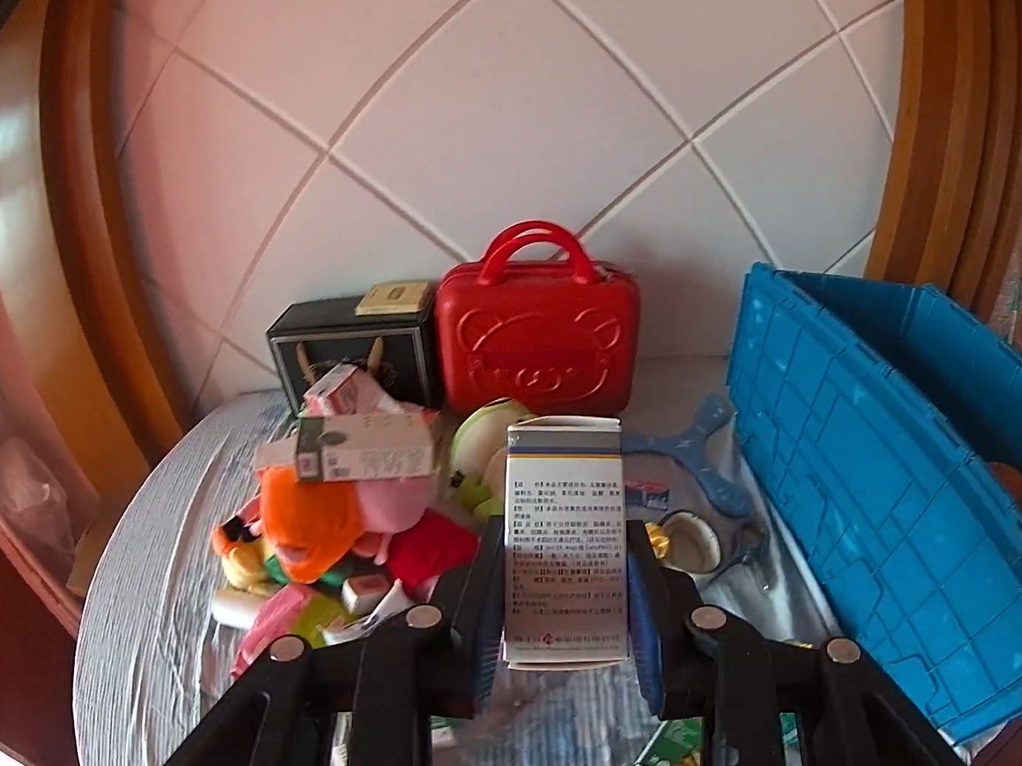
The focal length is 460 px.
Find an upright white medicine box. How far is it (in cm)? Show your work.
Pixel: (567, 537)
Opposite edges: (504, 543), (625, 543)
Size in the image = 625 − 504 = 121 px
Real size ≈ 2.8 cm
Depth = focal length × real size ÷ size in the image = 460 × 2.8 ÷ 121 = 10.6 cm
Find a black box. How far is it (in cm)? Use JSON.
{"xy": [352, 352], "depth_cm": 58.7}
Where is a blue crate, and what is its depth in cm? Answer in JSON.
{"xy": [882, 507], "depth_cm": 32.6}
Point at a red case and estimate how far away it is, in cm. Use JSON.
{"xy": [541, 352], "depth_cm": 59.2}
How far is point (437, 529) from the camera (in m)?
0.419
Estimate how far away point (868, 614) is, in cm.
34.8
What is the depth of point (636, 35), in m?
0.475
